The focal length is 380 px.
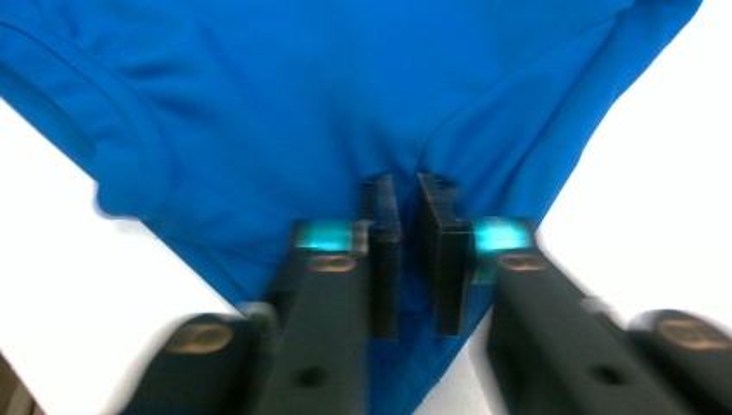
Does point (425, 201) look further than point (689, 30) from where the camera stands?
No

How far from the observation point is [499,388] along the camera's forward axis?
69 mm

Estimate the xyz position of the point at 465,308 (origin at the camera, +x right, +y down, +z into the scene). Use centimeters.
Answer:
(2.3, 2.4, 8.7)

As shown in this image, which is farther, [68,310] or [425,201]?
[68,310]

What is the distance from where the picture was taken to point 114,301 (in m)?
0.131

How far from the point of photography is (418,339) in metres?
0.103

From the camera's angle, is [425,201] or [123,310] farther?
[123,310]

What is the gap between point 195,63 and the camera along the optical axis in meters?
0.141

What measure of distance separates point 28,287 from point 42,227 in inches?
0.91

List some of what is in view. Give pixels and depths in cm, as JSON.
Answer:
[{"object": "cloth", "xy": [302, 89], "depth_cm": 13.7}]

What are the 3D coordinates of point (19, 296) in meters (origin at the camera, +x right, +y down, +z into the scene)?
(-0.123, 0.032, 0.133)

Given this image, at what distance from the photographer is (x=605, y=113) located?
0.380 feet

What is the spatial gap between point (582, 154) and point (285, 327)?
0.098 metres

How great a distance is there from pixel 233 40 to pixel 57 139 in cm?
7.2

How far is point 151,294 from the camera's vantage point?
12.9 cm

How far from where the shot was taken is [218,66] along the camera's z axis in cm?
14.1

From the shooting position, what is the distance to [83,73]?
5.63 inches

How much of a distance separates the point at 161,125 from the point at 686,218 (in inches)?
6.84
